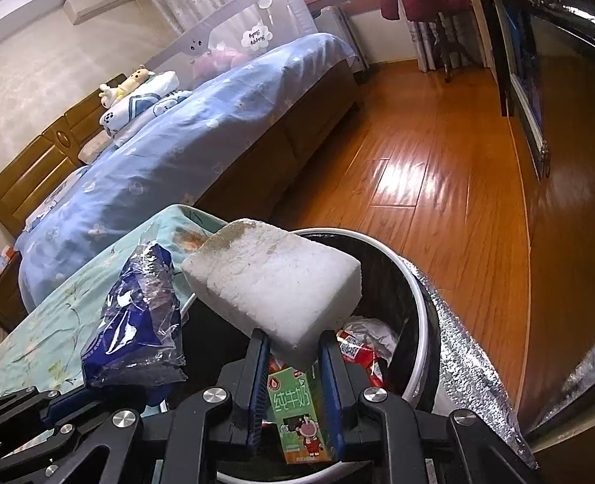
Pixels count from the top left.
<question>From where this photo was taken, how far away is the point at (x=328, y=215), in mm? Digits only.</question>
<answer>1035</answer>
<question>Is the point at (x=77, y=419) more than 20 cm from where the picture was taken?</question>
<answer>no</answer>
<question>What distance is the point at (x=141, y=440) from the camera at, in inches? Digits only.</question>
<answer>2</answer>
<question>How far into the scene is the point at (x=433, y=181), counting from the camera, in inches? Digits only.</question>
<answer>37</answer>
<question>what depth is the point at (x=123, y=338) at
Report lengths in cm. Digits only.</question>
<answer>12</answer>
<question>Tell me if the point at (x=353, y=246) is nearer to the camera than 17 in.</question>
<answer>yes</answer>
